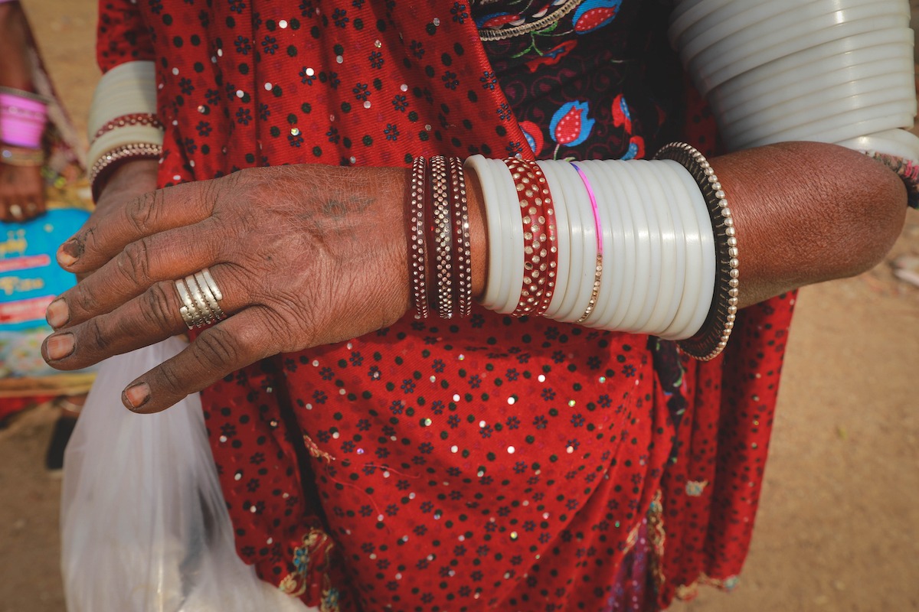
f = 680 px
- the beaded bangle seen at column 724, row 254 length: 8 cm.
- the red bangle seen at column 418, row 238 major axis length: 6 cm.
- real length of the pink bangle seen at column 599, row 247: 6 cm.
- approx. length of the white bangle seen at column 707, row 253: 7 cm.
